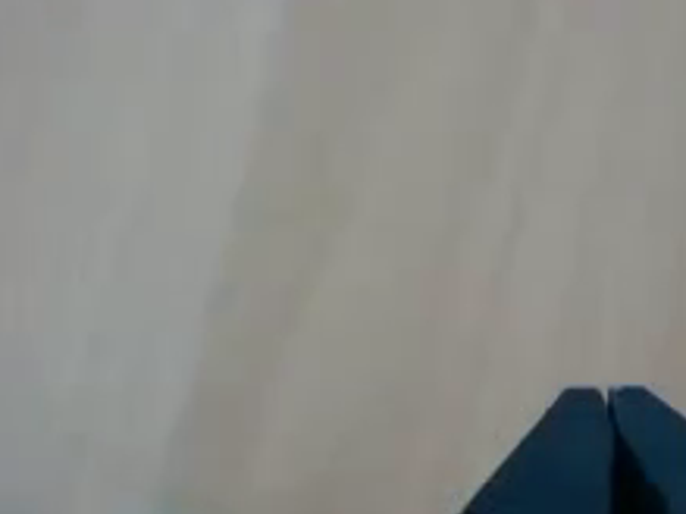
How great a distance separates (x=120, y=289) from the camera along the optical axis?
15.50 inches

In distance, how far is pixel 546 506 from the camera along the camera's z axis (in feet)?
0.246

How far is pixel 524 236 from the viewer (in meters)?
0.388

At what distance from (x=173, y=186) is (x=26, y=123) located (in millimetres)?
60

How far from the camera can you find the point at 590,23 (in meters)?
0.400

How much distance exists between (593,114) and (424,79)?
2.69 inches

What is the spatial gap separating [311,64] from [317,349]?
4.38 inches

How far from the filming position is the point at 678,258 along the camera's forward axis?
1.255ft

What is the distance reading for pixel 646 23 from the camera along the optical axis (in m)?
0.399

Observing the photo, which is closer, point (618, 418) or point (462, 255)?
point (618, 418)

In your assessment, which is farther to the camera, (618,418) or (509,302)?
(509,302)

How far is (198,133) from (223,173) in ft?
0.062

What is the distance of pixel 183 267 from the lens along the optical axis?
394 millimetres

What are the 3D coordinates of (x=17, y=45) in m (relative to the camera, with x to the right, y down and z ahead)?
(-0.122, -0.081, 0.411)

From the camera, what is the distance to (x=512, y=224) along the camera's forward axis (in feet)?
1.276

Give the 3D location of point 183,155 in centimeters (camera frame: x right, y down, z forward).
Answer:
(-5.9, -3.9, 40.1)

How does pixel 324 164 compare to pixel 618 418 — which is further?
pixel 324 164

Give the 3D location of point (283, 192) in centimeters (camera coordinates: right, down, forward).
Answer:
(-2.1, -2.5, 39.6)

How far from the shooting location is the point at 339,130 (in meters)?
0.399

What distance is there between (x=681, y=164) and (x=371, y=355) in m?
0.143
